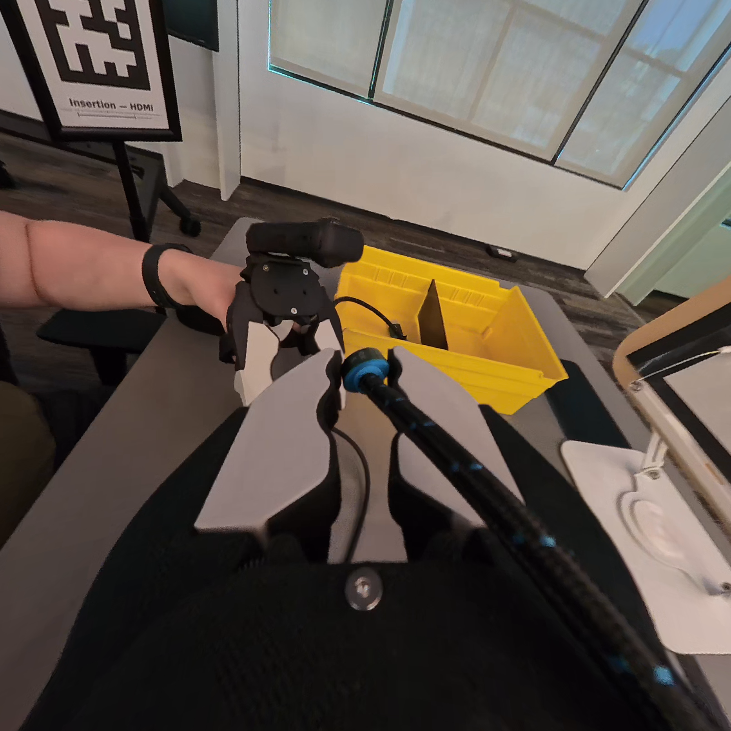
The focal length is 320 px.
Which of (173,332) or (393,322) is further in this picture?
(393,322)

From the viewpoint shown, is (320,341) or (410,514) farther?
(320,341)

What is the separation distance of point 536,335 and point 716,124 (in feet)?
11.142

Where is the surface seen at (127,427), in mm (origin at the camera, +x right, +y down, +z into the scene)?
(-237, 62, 318)

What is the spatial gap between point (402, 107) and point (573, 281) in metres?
2.152

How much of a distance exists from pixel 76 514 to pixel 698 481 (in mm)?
526

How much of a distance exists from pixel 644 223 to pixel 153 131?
351.9 centimetres

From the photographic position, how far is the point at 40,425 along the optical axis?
372mm

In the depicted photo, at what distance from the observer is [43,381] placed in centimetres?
108.4

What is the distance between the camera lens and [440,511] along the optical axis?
0.065 meters

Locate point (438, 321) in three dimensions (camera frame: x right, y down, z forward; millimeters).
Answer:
(107, -62, 454)

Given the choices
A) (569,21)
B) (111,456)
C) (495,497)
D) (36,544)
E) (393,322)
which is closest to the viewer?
(495,497)

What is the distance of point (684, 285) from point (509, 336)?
13.944 feet

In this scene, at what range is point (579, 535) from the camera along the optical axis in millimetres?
60

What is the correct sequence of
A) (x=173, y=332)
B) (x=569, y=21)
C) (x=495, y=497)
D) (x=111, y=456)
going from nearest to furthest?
(x=495, y=497)
(x=111, y=456)
(x=173, y=332)
(x=569, y=21)

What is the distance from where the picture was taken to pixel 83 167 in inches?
83.29

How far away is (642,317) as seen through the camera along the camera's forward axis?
2.837 m

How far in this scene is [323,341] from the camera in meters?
0.309

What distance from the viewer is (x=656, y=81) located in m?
2.231

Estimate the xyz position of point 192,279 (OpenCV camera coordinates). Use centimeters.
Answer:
(-17.0, -8.5, 31.5)

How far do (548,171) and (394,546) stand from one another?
3218 mm

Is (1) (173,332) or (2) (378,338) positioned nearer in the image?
(2) (378,338)

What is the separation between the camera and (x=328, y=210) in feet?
8.706
